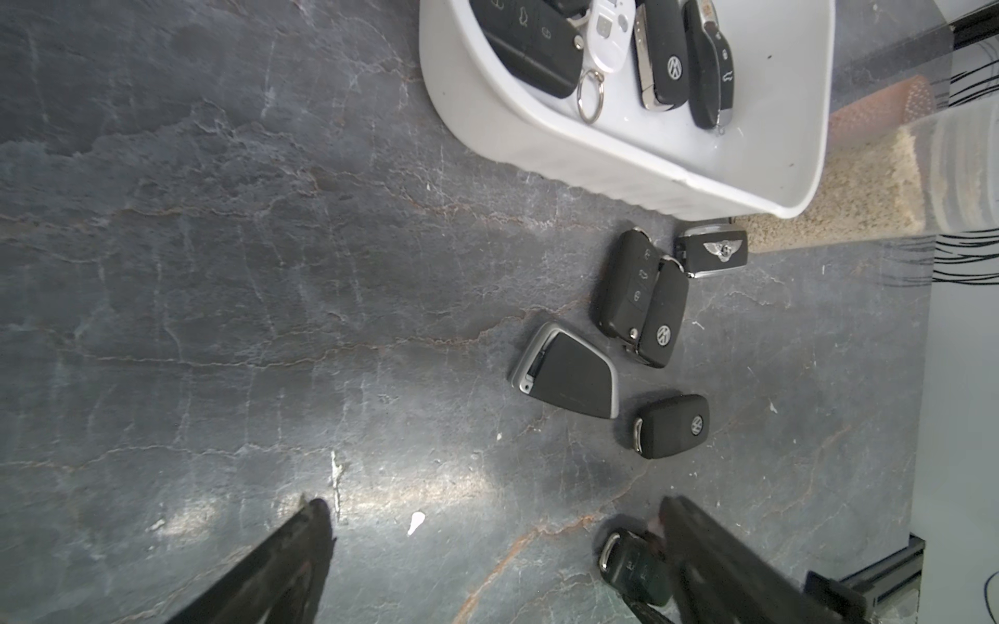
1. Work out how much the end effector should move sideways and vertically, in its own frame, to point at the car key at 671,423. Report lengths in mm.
right by 118 mm; down by 78 mm
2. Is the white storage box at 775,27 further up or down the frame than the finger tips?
up
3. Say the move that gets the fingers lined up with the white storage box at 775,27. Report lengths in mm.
right by 182 mm; up by 142 mm
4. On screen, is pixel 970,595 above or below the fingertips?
below
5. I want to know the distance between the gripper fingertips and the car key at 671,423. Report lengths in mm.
183 mm
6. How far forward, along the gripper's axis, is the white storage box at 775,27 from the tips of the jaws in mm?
218 mm
